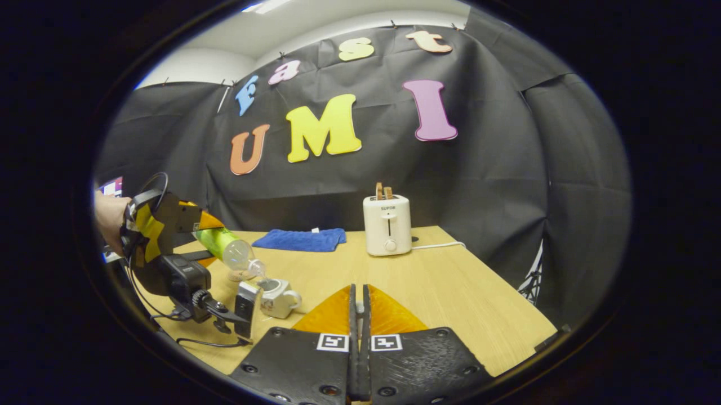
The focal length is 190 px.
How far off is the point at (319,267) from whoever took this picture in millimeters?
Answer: 448 millimetres
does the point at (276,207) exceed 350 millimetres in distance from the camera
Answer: yes
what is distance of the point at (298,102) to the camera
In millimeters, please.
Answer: 733 millimetres
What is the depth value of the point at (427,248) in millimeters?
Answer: 506 millimetres
